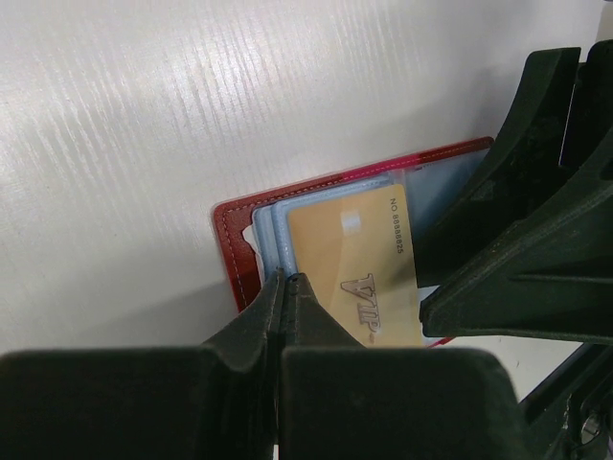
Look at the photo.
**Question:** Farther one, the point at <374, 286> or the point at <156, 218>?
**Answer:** the point at <374, 286>

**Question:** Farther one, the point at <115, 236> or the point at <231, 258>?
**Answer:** the point at <231, 258>

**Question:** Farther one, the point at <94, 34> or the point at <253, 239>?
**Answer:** the point at <253, 239>

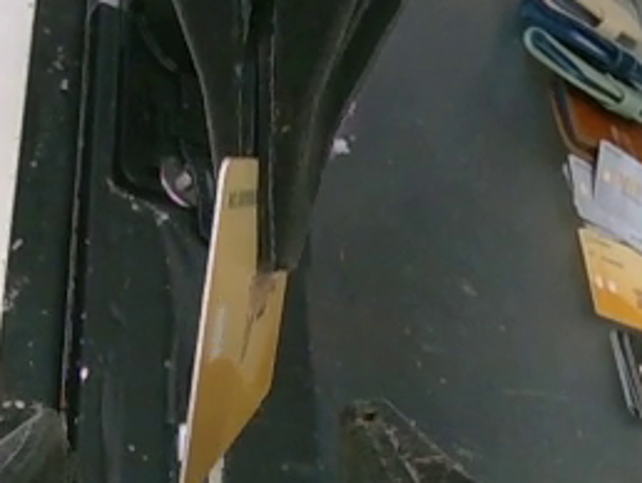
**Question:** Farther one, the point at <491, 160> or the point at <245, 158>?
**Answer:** the point at <491, 160>

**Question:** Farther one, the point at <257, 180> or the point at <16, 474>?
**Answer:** the point at <257, 180>

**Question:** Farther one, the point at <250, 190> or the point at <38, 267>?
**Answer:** the point at <38, 267>

